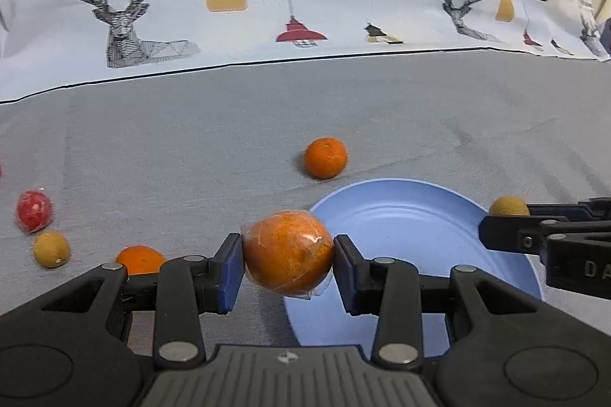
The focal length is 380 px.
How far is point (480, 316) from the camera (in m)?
0.068
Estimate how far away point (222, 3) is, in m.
0.515
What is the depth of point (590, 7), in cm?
84.2
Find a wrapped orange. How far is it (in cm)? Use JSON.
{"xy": [287, 252], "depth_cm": 13.8}
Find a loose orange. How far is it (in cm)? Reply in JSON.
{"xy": [139, 260], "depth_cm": 21.4}
